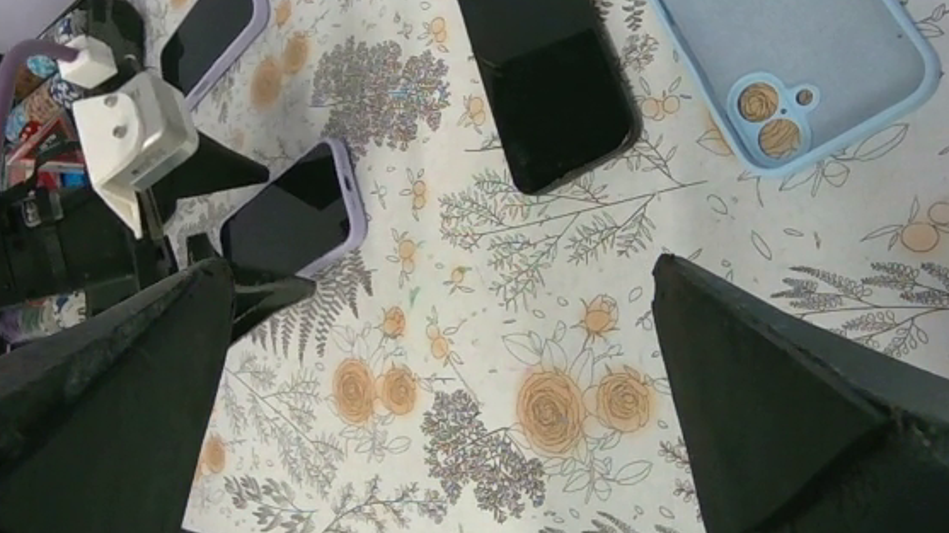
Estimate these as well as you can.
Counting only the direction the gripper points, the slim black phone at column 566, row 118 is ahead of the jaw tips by 16.8 centimeters.
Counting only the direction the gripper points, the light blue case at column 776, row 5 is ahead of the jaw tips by 16.3 centimeters.
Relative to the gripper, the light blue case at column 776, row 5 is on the right.
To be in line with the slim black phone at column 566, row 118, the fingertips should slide 5.9 centimeters right.
